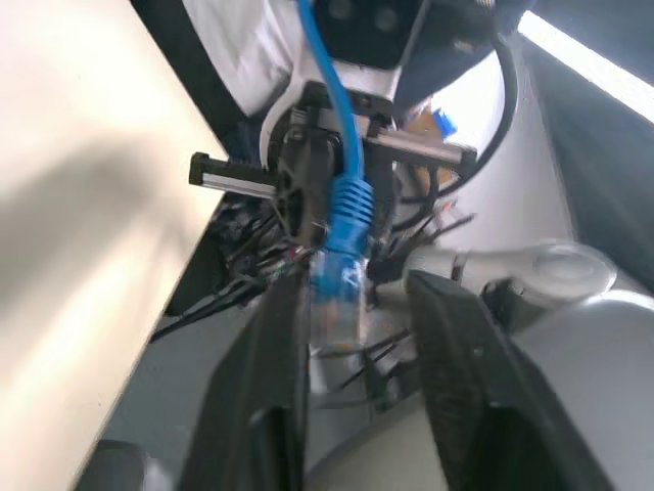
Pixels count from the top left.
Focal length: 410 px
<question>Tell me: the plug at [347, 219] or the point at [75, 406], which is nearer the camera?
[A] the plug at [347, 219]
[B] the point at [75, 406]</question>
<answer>A</answer>
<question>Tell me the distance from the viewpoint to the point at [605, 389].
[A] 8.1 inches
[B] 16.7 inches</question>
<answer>A</answer>
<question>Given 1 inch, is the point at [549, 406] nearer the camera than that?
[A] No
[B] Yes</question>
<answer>A</answer>
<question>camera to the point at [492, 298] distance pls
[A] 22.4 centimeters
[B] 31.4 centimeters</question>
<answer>B</answer>
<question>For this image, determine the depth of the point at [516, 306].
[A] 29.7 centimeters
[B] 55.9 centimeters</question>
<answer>A</answer>
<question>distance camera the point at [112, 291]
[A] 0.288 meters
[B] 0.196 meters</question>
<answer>A</answer>
